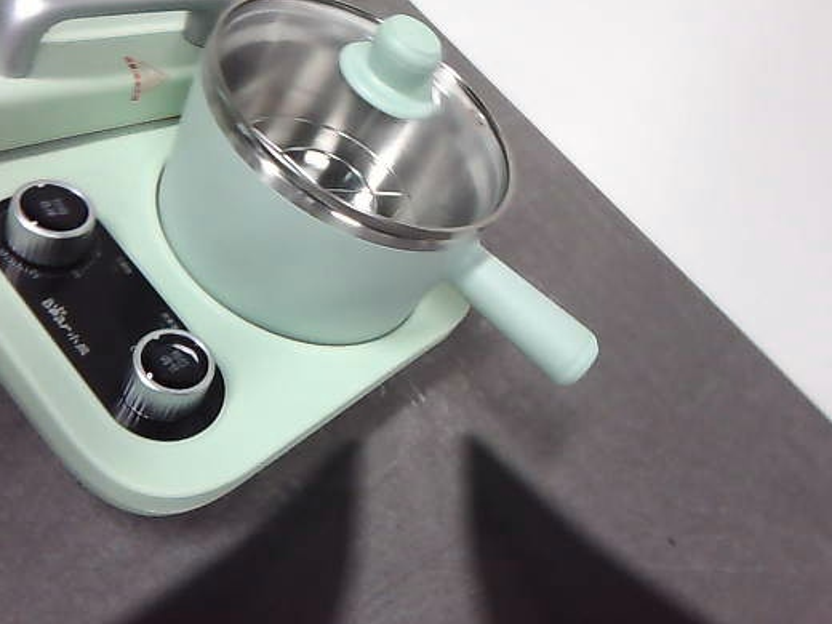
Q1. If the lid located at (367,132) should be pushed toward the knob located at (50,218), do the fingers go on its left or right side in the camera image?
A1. Right.

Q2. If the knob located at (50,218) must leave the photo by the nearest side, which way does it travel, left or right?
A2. Left.

